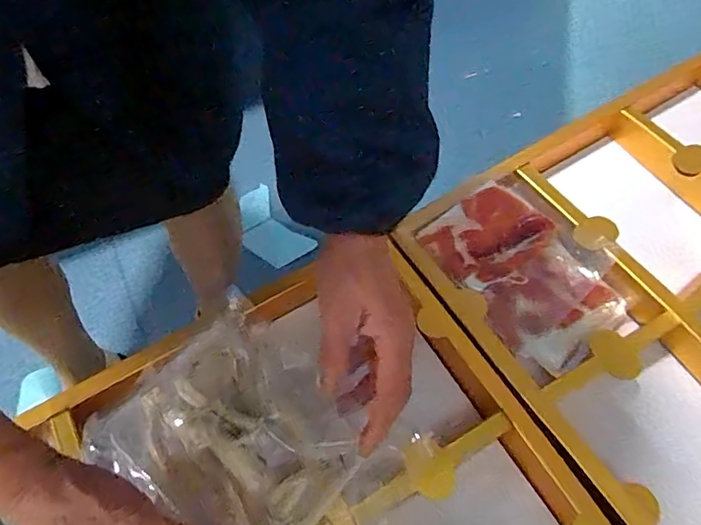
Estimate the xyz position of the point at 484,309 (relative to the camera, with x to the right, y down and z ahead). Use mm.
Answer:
(115, 40, 451)

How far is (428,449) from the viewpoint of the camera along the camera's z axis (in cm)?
36.3

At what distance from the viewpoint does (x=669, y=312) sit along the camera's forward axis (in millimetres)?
447

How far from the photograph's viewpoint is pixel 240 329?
420mm

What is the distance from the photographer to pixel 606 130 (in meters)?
0.607

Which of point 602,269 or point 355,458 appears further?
point 602,269

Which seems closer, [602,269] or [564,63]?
[602,269]

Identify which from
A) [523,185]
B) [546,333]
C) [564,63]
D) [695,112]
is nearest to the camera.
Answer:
[546,333]

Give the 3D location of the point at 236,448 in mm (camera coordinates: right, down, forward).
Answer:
(-78, 127, 356)

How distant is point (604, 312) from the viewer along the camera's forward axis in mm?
469

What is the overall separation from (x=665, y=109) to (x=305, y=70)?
555mm

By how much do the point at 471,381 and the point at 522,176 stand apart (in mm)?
215

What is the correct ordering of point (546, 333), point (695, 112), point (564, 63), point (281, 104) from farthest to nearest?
point (564, 63)
point (695, 112)
point (546, 333)
point (281, 104)

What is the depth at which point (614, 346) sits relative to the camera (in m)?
0.428

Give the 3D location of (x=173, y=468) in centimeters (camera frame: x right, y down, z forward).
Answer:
(-12.2, 14.2, 35.8)

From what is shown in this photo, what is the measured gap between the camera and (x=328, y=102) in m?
0.341

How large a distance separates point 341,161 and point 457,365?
201 mm

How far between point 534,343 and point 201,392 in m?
0.282

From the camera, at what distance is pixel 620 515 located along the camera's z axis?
0.367m

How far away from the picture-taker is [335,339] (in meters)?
0.347

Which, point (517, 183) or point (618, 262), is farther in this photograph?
point (517, 183)

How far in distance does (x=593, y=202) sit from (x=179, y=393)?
0.495m

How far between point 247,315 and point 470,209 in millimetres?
230
